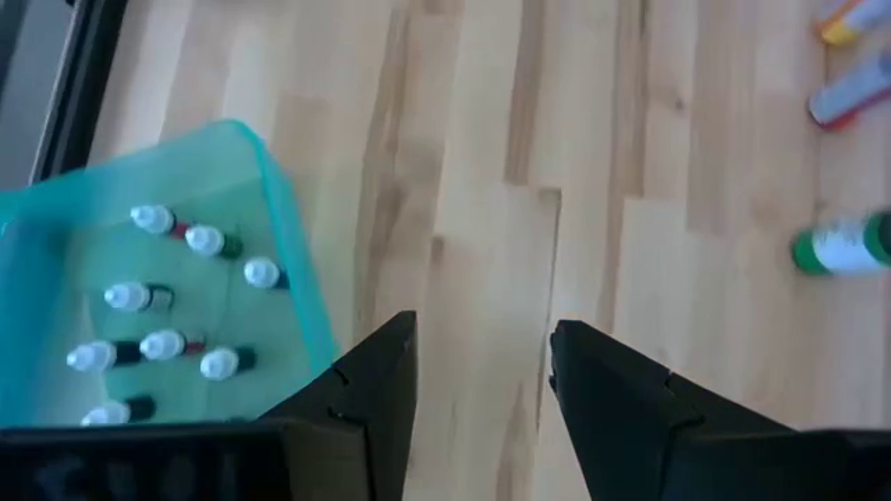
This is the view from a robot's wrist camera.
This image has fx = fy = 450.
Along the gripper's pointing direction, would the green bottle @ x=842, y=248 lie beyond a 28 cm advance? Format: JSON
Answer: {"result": false}
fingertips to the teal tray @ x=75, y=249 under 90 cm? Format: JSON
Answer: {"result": true}
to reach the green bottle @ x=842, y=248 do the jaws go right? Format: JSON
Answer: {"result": true}
